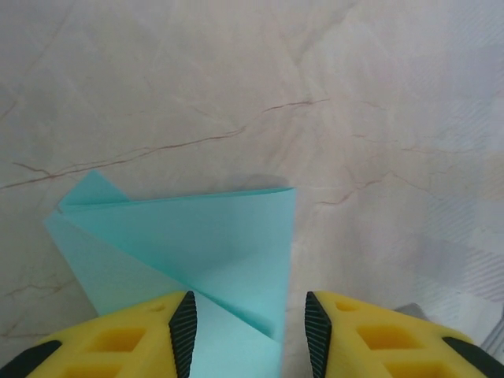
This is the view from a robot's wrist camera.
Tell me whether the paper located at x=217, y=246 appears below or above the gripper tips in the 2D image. Above.
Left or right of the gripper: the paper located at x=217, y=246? Left.
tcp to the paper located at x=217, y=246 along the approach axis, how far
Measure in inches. About 0.8 inches.
